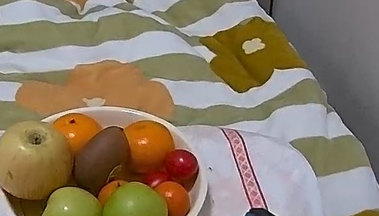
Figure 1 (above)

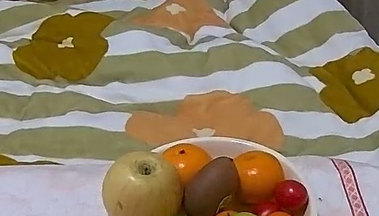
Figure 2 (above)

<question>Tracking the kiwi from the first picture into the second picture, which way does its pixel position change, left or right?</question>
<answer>right</answer>
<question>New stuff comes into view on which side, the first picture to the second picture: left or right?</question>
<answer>left</answer>
